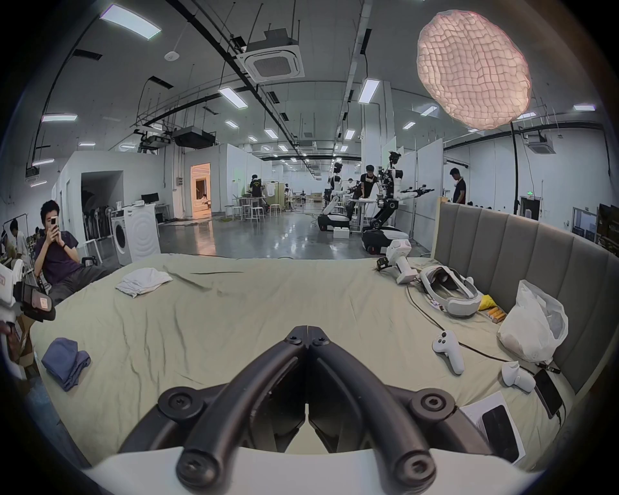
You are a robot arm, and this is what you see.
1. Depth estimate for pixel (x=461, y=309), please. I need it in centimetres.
~42.6 centimetres
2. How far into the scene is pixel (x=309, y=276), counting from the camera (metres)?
~0.778 metres
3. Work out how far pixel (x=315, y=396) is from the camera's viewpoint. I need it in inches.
~2.9 inches
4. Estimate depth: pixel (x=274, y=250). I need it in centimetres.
~272.0 centimetres
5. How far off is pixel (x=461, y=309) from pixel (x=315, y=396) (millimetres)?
~604 millimetres
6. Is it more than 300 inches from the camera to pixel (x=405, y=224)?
no
